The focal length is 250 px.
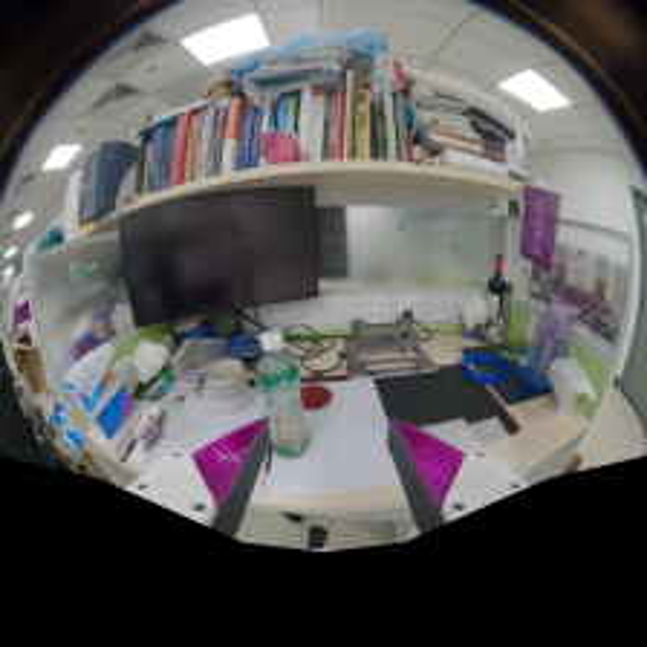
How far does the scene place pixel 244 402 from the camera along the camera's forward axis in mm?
500

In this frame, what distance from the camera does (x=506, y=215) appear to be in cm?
62.2

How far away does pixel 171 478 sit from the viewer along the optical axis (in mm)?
72

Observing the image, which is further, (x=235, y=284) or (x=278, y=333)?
(x=235, y=284)

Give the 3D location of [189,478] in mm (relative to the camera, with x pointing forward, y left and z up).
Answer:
(75, 54, -62)

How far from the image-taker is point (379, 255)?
767 millimetres

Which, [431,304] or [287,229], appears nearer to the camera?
[287,229]

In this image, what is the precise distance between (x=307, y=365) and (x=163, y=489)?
0.63 metres

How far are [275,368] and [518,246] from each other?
33.34 inches

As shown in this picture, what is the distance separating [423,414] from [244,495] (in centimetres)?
44.9

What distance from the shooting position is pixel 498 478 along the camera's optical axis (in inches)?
2.62

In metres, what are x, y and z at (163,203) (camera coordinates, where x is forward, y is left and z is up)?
(0.498, 0.416, 0.307)

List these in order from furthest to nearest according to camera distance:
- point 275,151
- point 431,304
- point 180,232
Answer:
1. point 431,304
2. point 180,232
3. point 275,151

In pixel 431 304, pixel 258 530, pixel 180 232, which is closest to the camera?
pixel 180 232

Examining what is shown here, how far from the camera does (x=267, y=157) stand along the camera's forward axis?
48.3 cm

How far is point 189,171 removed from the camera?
0.49 m

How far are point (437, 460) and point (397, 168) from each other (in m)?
0.52

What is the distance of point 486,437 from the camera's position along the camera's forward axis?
36.0 cm

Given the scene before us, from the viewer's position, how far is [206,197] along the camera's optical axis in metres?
0.54

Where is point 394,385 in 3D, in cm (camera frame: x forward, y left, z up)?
(55.8, -16.2, -14.5)

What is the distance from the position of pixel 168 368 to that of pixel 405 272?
2.547ft

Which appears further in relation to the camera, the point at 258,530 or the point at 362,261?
the point at 258,530

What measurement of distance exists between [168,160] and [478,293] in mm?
1074
